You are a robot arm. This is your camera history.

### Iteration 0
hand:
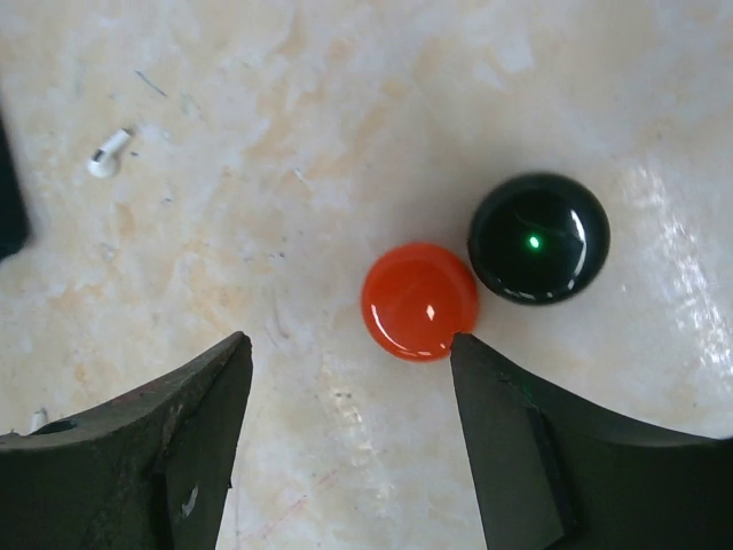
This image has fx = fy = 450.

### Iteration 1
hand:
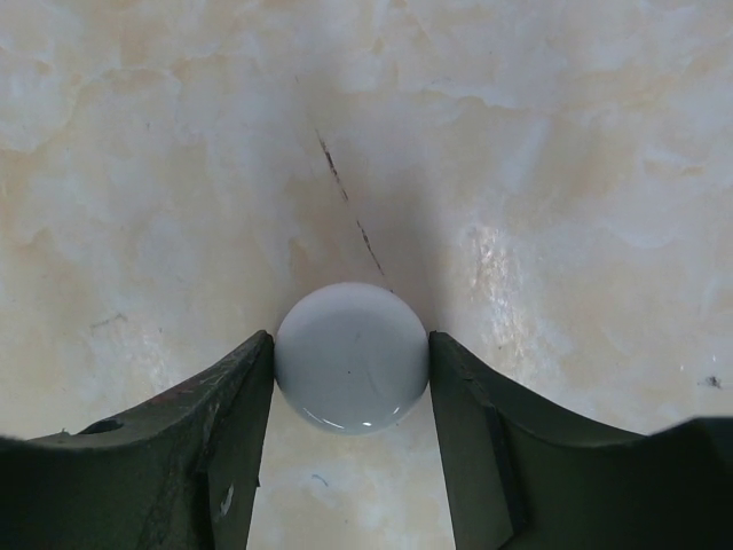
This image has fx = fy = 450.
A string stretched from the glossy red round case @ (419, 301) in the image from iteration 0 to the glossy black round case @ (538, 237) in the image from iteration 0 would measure 5.0 cm.
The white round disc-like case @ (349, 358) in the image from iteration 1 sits 13.1 cm from the camera.
